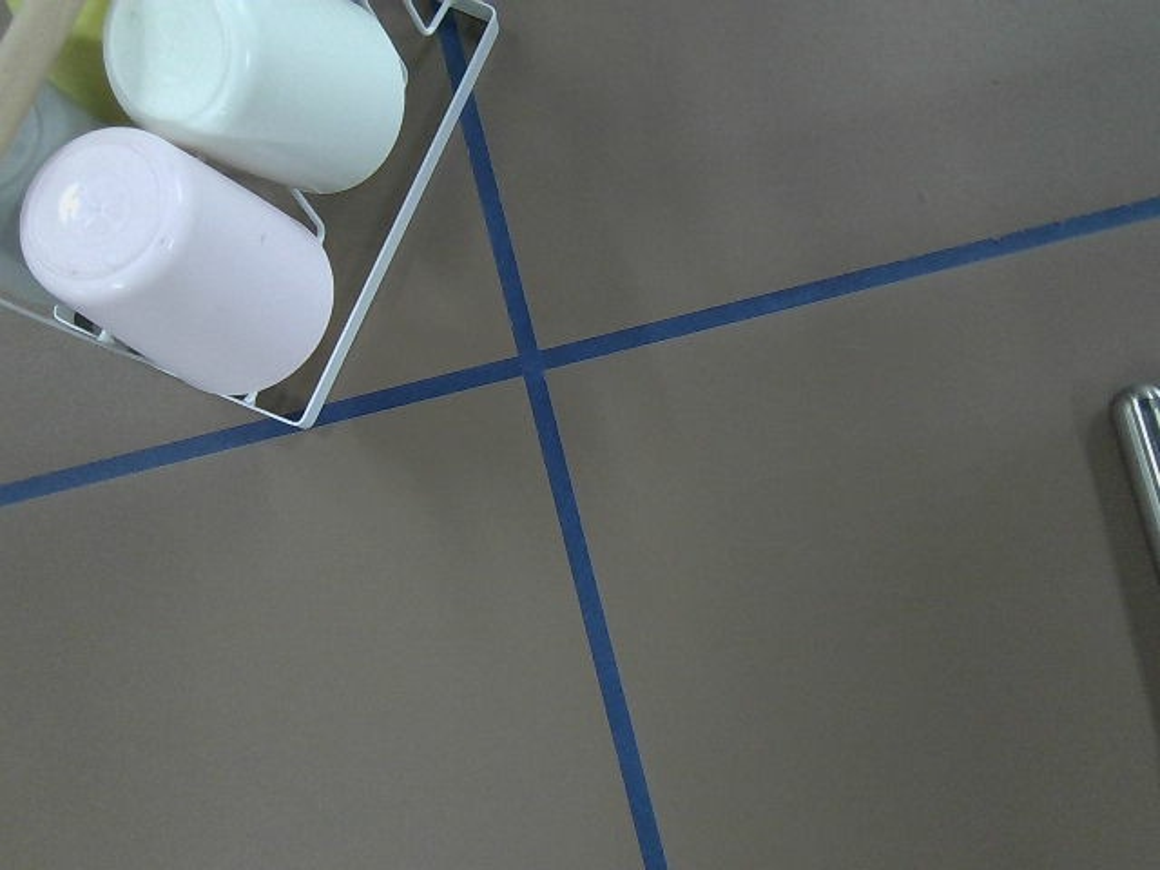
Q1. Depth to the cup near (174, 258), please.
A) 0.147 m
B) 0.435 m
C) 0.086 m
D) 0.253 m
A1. D)

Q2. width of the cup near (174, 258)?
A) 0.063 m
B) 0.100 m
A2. A)

